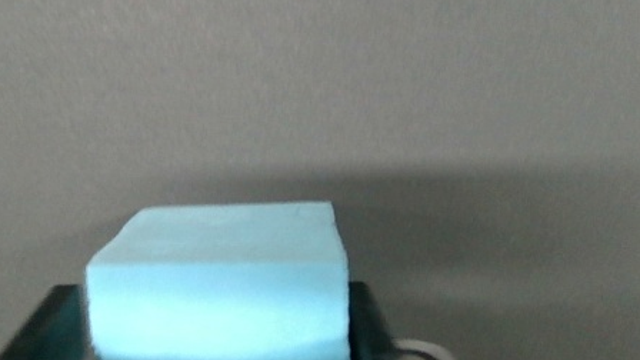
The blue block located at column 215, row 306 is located 0.05 m from the end effector's fingertips.
